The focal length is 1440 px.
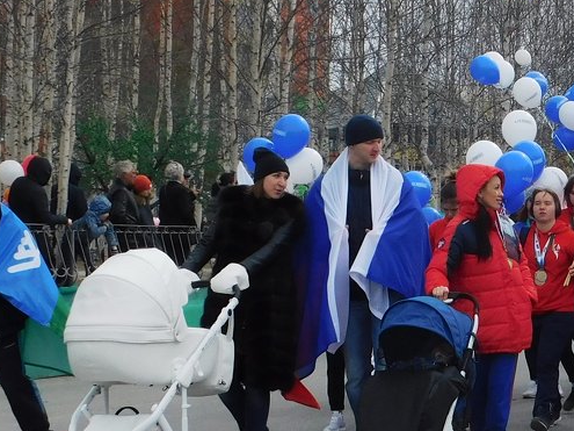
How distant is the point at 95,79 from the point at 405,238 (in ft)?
94.7

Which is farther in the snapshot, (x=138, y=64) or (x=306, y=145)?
(x=138, y=64)

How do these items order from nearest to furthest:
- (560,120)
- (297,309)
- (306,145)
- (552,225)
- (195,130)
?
(297,309) < (552,225) < (306,145) < (560,120) < (195,130)

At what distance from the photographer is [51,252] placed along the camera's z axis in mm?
14802

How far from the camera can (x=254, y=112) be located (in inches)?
1079

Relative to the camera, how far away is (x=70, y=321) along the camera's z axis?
24.1ft

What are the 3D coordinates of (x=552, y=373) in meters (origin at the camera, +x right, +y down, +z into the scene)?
(1.87, 1.11, 10.11)

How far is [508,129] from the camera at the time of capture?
14877mm

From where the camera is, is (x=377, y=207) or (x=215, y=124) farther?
(x=215, y=124)

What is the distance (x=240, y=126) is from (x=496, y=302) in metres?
20.6

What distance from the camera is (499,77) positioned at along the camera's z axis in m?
15.9

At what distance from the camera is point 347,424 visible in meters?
11.1

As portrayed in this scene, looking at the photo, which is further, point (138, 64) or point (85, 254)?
point (138, 64)

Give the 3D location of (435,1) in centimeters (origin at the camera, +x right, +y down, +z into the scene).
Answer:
(313, -450, 3008)

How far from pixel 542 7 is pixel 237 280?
1035 inches

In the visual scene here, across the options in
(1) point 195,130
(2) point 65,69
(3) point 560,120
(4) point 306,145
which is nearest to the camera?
(4) point 306,145

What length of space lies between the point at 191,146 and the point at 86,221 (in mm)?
14239

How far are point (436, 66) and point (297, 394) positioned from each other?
2322 cm

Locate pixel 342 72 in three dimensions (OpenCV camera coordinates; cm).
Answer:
(120, -308, 3099)

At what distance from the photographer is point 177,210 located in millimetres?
18027

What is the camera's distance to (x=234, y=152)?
91.7 ft

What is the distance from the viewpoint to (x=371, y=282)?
8699 mm

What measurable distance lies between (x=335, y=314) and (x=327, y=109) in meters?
26.8
